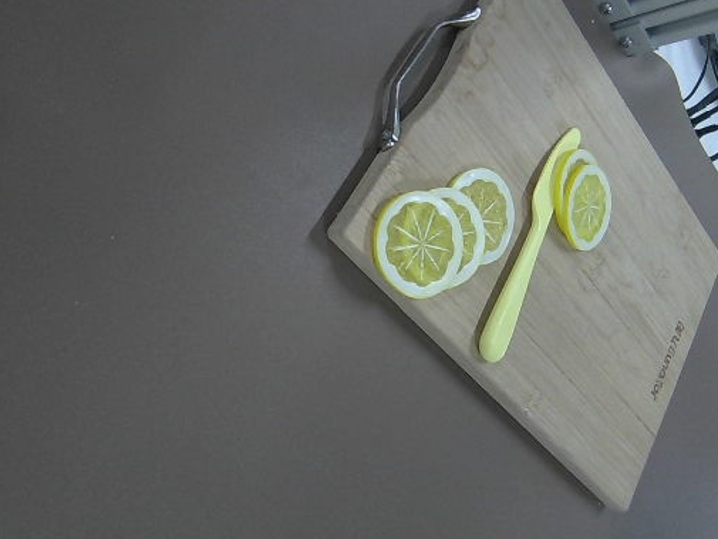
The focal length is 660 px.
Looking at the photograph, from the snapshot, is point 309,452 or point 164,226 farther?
point 309,452

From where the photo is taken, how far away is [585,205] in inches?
17.61

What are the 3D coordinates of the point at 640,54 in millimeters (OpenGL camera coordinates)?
(222, 170, -525)

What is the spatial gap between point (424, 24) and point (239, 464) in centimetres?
27.1

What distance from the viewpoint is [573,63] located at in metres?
0.46

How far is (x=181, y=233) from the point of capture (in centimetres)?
30.7

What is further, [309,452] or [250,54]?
[309,452]

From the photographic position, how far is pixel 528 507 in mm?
460

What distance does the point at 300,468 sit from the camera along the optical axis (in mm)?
350

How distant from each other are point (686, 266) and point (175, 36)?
0.44 metres

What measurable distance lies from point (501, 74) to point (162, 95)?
0.22 metres

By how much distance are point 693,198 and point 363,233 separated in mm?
375

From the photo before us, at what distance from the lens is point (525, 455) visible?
45.8 centimetres

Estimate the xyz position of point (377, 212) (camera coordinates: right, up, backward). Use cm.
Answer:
(1.0, 3.1, -35.5)

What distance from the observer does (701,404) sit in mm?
601

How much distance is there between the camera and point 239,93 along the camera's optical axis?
1.058 feet

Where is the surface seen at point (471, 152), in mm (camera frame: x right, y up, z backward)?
(67, 70, -397)

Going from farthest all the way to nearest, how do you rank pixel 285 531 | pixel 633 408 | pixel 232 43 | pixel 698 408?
pixel 698 408, pixel 633 408, pixel 285 531, pixel 232 43

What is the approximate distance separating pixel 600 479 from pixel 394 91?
0.31m

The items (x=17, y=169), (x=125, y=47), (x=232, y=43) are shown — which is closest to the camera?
(x=17, y=169)

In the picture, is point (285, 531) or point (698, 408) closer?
point (285, 531)

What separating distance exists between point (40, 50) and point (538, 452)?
1.279ft

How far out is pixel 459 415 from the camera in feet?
1.37
